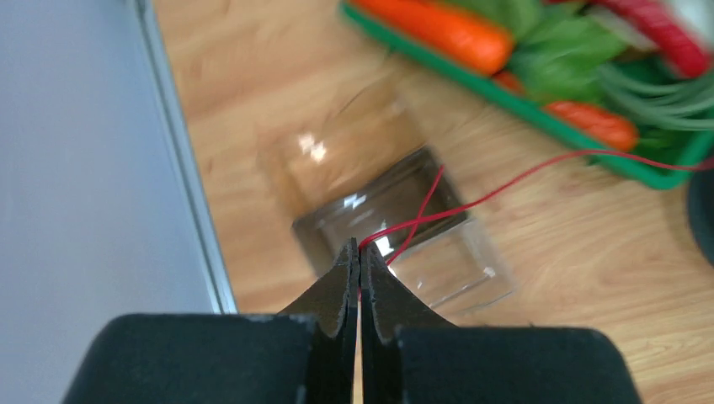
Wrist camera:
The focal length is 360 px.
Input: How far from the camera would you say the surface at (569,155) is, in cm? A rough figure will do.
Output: 40
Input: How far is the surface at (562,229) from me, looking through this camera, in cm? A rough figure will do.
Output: 40
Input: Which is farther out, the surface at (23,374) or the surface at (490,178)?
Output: surface at (490,178)
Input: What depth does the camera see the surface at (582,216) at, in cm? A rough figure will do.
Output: 39
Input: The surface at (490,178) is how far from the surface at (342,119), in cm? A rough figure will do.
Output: 19
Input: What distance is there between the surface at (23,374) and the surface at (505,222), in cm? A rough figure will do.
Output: 44
